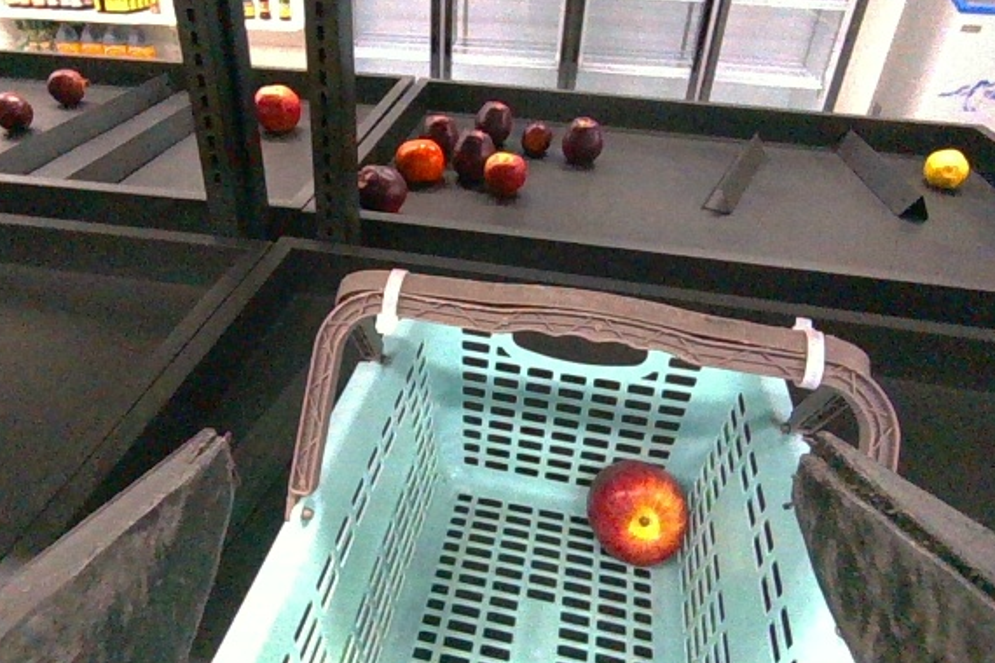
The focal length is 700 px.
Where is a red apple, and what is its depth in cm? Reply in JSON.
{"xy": [639, 510], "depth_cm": 53.3}
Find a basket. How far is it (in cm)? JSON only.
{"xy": [412, 576], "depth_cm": 54.1}
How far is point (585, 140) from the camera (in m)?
1.315
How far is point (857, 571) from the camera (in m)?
0.086
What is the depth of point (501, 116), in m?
1.398
